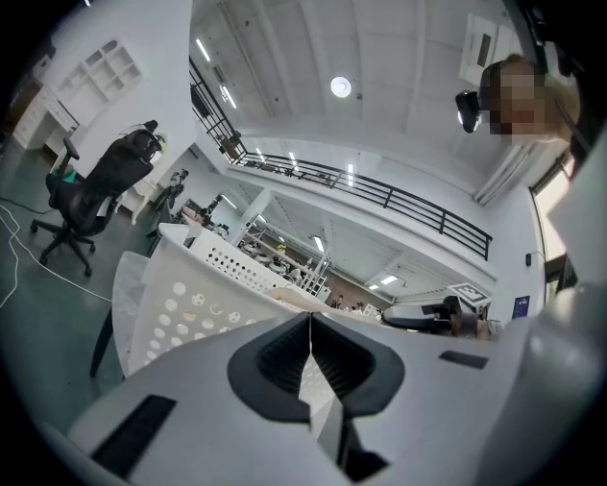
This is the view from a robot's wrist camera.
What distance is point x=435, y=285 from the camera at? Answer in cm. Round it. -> Approximately 340 cm.
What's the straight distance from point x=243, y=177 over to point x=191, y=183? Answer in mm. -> Just about 2236 mm.
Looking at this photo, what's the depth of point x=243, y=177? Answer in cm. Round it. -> I'd estimate 415 cm.
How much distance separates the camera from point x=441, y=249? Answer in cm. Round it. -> It's 205 cm away.
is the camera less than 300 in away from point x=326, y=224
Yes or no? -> Yes.
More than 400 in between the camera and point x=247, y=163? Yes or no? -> No.
